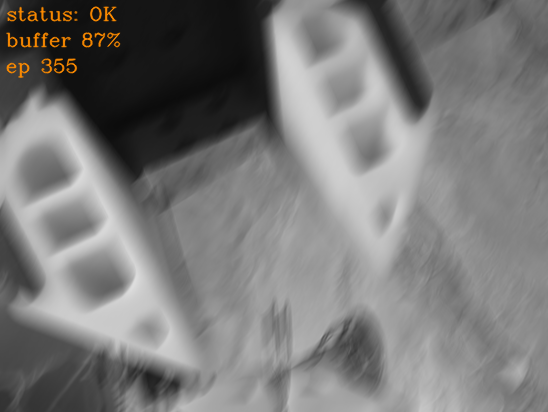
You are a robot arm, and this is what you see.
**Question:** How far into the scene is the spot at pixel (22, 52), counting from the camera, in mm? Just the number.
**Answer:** 93

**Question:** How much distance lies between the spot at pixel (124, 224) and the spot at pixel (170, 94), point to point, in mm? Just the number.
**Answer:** 58

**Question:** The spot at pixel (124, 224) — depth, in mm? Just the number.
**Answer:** 85

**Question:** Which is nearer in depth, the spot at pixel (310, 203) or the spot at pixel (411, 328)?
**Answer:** spot at pixel (411, 328)

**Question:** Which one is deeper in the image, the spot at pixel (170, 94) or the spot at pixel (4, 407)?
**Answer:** spot at pixel (4, 407)

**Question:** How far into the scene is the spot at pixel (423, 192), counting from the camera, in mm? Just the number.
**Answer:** 581

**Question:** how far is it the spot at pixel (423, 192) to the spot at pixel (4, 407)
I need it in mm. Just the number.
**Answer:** 678

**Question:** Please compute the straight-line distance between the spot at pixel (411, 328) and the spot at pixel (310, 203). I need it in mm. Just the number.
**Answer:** 249

